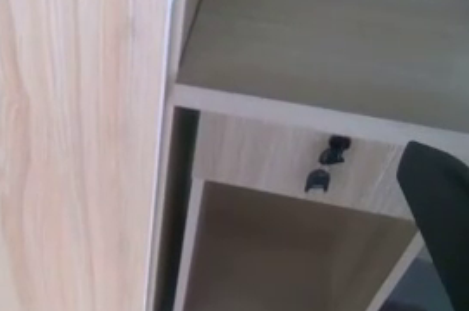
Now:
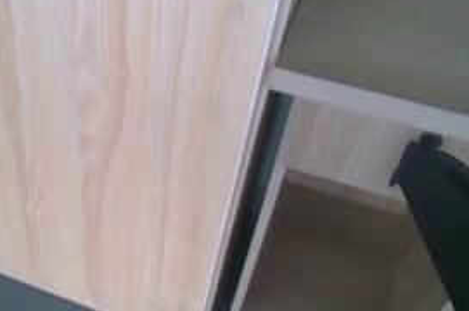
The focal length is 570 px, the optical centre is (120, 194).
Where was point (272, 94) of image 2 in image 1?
[178, 110]
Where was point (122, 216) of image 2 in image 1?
[46, 244]
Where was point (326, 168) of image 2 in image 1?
[242, 178]
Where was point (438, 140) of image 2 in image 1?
[346, 143]
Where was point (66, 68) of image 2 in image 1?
out of view
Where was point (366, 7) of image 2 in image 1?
[264, 10]
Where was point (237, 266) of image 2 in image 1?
[174, 276]
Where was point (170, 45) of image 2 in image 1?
[66, 69]
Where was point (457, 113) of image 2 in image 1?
[361, 114]
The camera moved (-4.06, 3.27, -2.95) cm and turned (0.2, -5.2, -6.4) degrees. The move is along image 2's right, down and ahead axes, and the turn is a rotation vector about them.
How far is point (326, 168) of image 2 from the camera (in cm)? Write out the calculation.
Match in image 1: (242, 178)
Lens distortion: small
With the camera's turn undone = (242, 178) rotated by (-0.2, 5.2, 6.4) degrees = (298, 197)
Shift in y = 197 − 168 = 29 px
Pixels from centre = 197 − 194 = 3 px
Depth = (focal length × move down − pixels from centre × move ahead) ÷ shift = (570 × 3.27 − 3 × (-2.95)) ÷ 29 = (1863.9 − (-8.85)) ÷ 29 = 1872.75 ÷ 29 = 64.6 cm
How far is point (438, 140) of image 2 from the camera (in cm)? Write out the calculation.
Match in image 1: (346, 143)
Lens distortion: small
With the camera's turn undone = (346, 143) rotated by (-0.2, 5.2, 6.4) degrees = (413, 172)
Shift in y = 172 − 140 = 32 px
Pixels from centre = 172 − 194 = -22 px
Depth = (focal length × move down − pixels from centre × move ahead) ÷ shift = (570 × 3.27 − (-22) × (-2.95)) ÷ 32 = (1863.9 − 64.9) ÷ 32 = 1799 ÷ 32 = 56.2 cm
